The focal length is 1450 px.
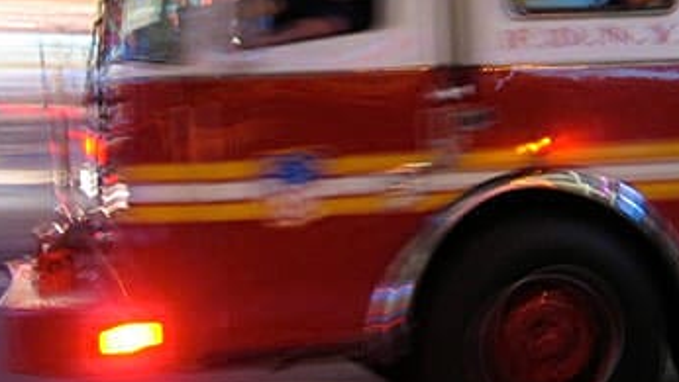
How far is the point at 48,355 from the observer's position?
5.26 m

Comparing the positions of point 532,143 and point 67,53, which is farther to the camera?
point 67,53

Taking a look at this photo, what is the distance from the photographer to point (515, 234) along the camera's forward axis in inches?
214

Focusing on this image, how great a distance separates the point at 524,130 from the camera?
5.38 meters

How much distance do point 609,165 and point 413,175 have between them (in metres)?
0.75

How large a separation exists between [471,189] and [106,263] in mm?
1366

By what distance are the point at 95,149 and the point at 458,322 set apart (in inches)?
59.2

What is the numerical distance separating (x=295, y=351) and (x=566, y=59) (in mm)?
1479

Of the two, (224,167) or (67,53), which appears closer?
(224,167)

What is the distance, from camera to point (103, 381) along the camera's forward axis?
23.2 ft

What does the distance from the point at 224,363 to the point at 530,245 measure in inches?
47.7

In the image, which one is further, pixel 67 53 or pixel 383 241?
pixel 67 53

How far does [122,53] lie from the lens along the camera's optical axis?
212 inches

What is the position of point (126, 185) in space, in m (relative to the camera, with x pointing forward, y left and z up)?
(5.20, 0.76, 0.02)

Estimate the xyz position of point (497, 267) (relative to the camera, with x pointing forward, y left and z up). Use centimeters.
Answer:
(541, -59, -28)

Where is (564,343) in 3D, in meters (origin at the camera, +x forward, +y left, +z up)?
(5.60, -0.86, -0.59)

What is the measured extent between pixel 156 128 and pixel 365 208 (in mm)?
820

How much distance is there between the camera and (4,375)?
7.45 metres

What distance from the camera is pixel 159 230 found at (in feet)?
17.1

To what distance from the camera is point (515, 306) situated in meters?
5.52

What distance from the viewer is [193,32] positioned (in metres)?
5.19
